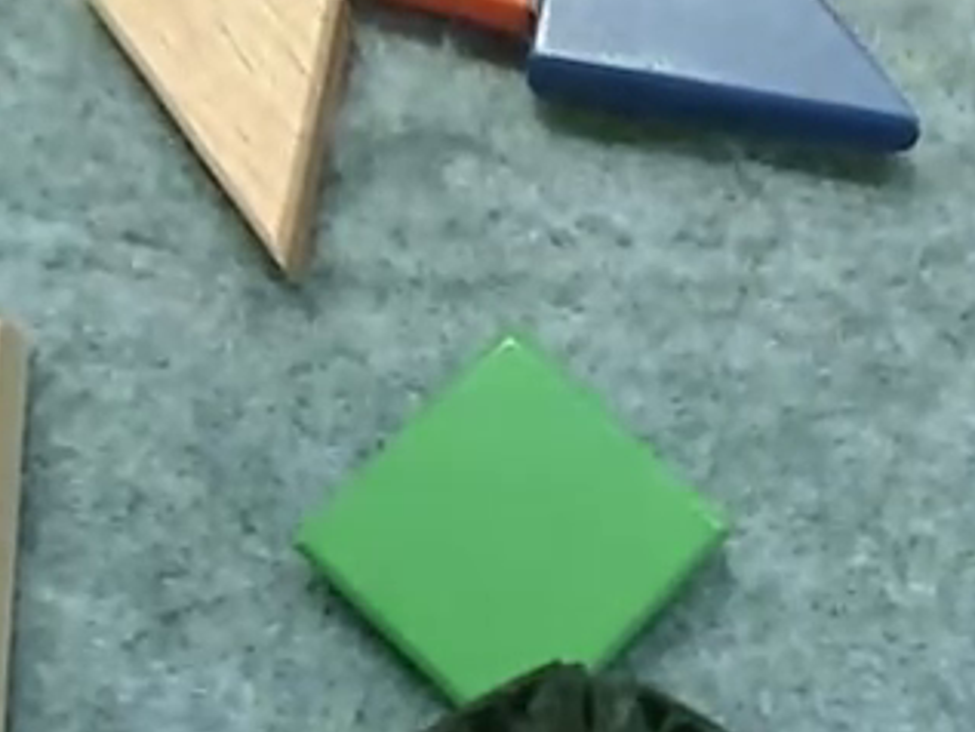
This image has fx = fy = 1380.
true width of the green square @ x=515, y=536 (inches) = 1.4
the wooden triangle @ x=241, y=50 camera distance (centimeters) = 16.5
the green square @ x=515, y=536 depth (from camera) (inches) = 6.2
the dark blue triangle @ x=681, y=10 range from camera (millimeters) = 168
